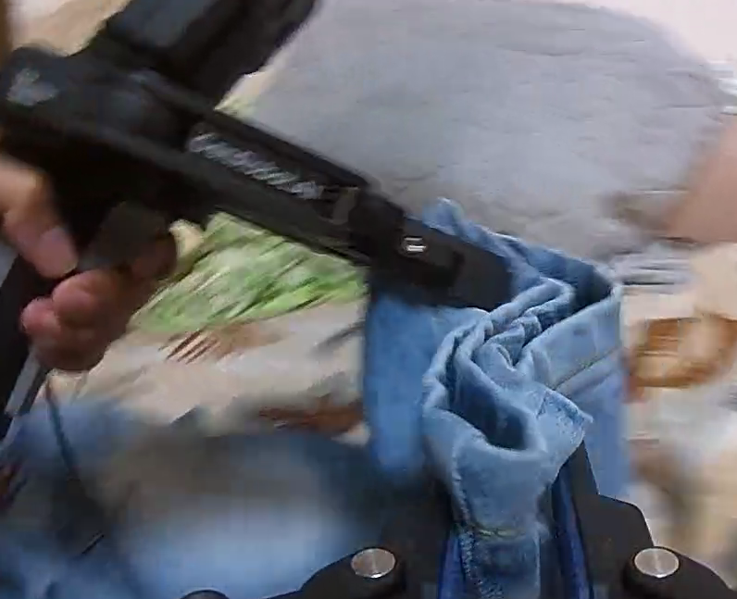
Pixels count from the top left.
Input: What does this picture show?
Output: A gripper holds a piece of light blue denim clothing, while a hand holds a black device that also reaches the cloth, against a blurry background.
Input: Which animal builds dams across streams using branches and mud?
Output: The beaver.
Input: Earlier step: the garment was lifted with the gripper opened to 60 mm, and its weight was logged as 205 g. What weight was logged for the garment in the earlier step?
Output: The logged weight was 205 g.
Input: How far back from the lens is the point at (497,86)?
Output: 23.5 inches
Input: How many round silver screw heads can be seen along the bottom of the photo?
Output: There are two round silver screw heads.
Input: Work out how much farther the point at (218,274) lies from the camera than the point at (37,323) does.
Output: 18.9 inches
